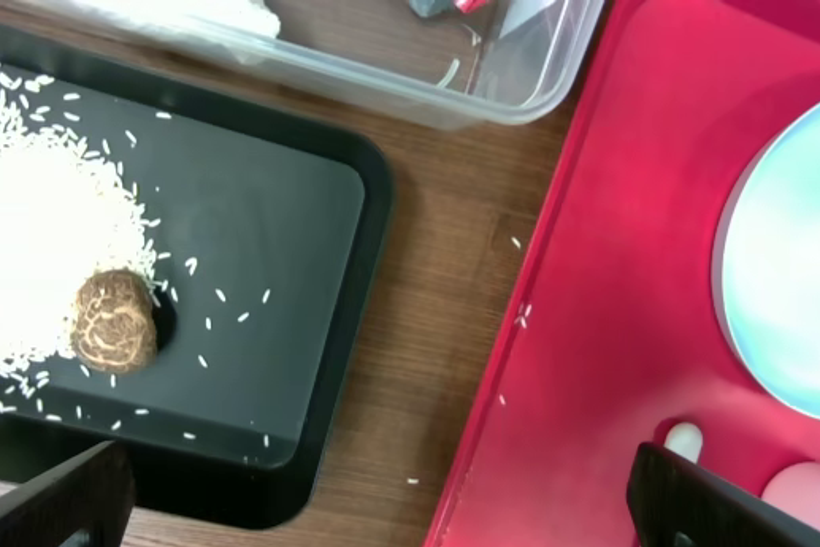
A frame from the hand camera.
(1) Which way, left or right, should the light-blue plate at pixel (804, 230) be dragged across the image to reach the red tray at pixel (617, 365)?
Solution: left
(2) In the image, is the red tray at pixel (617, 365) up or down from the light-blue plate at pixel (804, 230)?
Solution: down
